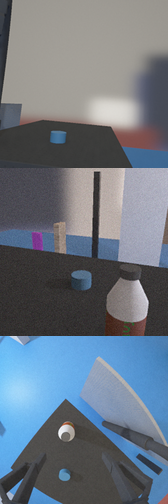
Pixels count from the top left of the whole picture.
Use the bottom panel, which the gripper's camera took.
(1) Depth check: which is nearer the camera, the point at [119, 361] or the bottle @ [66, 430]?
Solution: bottle @ [66, 430]
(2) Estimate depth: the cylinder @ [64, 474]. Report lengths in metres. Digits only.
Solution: 0.46
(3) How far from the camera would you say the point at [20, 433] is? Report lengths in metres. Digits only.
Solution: 1.35
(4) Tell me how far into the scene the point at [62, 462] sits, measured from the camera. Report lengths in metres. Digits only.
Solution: 0.49
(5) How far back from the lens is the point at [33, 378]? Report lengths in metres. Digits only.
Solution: 1.29
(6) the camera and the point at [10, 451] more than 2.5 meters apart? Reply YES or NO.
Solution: NO
